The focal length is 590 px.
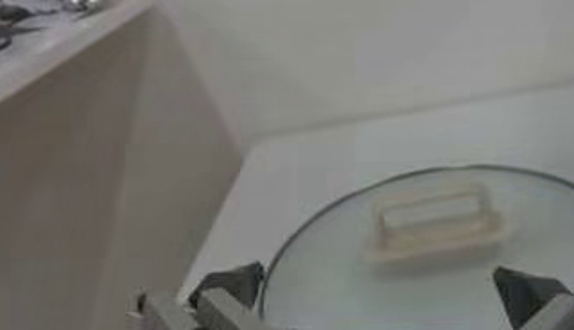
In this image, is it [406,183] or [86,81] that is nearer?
[406,183]

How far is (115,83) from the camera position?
78.1 centimetres

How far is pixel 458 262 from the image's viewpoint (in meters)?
0.446

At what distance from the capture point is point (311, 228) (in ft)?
1.788

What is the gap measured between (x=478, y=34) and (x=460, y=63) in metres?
0.040

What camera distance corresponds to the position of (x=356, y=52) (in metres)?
0.695

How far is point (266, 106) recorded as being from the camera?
29.67 inches

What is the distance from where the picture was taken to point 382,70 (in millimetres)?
698

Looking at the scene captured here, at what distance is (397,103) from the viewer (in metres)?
0.713

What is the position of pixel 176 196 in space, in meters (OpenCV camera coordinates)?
(-0.150, 0.042, 0.850)

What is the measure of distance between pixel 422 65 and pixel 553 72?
154 mm

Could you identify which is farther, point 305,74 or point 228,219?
point 305,74

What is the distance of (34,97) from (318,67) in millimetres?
382

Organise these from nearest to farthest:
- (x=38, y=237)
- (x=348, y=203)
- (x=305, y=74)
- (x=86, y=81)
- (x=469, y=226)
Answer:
1. (x=469, y=226)
2. (x=348, y=203)
3. (x=305, y=74)
4. (x=86, y=81)
5. (x=38, y=237)

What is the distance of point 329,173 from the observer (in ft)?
2.077

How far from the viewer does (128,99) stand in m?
0.789

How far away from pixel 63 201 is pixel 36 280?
0.547ft

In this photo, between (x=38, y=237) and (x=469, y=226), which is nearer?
(x=469, y=226)

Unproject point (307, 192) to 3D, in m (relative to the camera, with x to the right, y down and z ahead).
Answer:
(0.023, 0.028, 0.608)

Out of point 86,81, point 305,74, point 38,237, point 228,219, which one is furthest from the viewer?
point 38,237

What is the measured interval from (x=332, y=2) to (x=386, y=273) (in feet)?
1.133

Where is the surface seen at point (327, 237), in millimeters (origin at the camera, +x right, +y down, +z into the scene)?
(37, 64, 526)

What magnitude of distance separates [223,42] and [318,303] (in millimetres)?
384
